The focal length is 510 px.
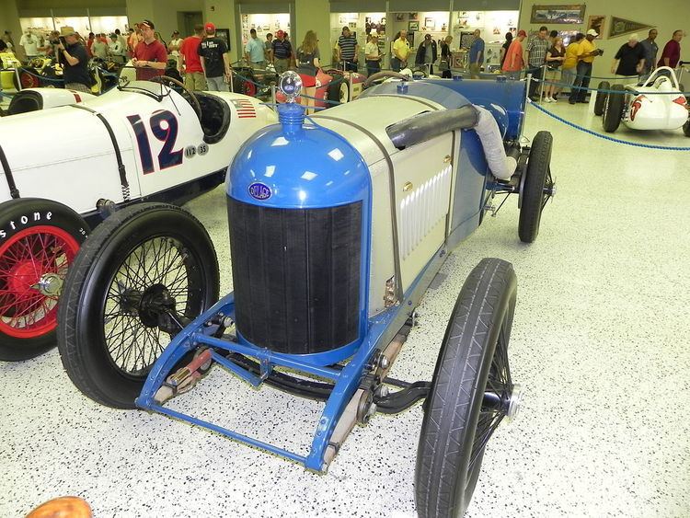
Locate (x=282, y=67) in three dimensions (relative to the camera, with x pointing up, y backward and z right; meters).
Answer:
(4.77, -12.62, -1.55)

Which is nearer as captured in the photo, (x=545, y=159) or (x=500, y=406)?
(x=500, y=406)

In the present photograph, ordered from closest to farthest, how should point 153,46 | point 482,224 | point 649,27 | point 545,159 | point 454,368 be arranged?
point 454,368 → point 545,159 → point 482,224 → point 153,46 → point 649,27

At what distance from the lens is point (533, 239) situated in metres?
3.95

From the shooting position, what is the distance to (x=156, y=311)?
7.06 ft

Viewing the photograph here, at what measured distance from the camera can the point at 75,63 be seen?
6223mm

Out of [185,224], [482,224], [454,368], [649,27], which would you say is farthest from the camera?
[649,27]

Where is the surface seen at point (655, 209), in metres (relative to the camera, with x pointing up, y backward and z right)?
(0.48, -4.88, 2.99)

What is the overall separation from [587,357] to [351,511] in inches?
61.0

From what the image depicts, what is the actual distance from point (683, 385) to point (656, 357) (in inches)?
9.2

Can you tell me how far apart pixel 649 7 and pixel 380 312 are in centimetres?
1583

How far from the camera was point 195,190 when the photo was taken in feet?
13.4

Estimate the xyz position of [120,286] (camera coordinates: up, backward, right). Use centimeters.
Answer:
(-11, -210, -93)

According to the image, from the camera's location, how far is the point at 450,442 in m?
1.40

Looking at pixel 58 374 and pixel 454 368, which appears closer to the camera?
pixel 454 368

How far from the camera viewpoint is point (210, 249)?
2.35 m

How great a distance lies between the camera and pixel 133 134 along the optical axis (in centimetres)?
343

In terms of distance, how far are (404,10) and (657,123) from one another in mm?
10637

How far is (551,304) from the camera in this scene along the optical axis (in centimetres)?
315

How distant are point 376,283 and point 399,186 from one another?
0.40 m

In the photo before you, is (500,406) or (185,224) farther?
(185,224)

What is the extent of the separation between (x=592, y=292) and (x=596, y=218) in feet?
5.25

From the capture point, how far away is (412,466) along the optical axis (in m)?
1.97
